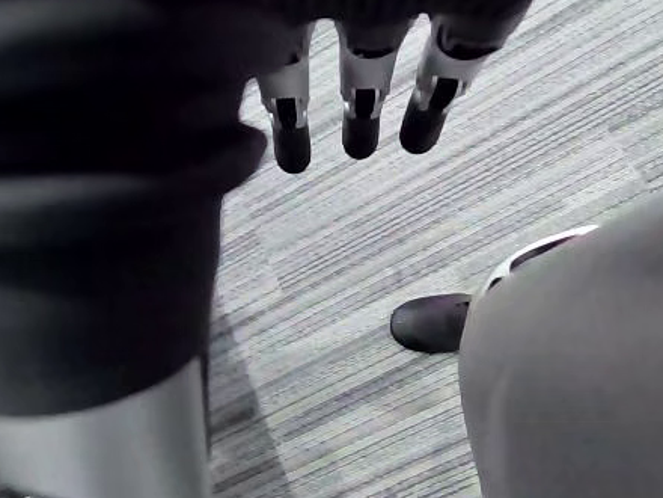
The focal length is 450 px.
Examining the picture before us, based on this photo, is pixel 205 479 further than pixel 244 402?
No

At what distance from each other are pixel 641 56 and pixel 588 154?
0.480 feet

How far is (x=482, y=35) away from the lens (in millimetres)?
126

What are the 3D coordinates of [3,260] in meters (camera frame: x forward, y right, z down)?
(0.059, -0.044, 0.002)

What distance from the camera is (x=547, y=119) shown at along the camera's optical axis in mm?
622

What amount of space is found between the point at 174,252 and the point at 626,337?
0.155 metres

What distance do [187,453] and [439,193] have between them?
0.593m

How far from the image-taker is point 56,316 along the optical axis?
0.064 metres

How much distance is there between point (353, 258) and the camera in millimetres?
649

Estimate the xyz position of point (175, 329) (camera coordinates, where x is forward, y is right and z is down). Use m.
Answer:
(0.077, -0.027, 0.014)

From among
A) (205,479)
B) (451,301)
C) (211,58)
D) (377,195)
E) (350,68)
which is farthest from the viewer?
(377,195)

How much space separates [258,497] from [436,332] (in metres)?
0.325

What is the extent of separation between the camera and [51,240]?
0.058 metres

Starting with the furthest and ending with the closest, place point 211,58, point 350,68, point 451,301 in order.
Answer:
1. point 451,301
2. point 350,68
3. point 211,58

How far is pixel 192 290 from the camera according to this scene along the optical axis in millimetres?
78

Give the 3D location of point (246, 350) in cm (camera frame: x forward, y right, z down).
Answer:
(65.4, -12.4, 14.7)

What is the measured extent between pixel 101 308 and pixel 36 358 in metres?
0.012

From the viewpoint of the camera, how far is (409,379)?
0.599 meters

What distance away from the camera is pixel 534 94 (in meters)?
0.632

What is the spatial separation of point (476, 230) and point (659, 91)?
28.4cm

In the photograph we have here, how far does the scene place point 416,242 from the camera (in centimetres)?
63.4

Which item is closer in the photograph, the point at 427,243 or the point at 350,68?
the point at 350,68

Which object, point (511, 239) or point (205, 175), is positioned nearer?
point (205, 175)
